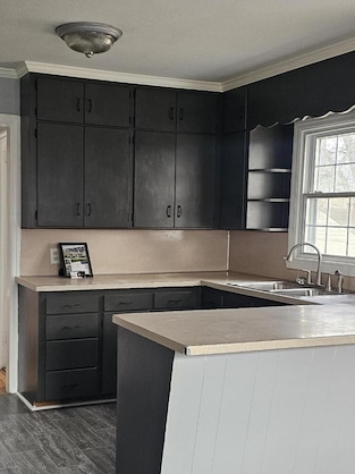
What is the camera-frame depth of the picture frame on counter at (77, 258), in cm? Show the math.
Edge pixels: (75, 242), (75, 278)
Real size across the line of sight ≈ 28.2 cm
Size in the image = 278 - 242 = 36 px
Focal length ≈ 630 px
Distance = focal length × real size / size in the image = 630 × 28.2 / 36 = 493.5 cm
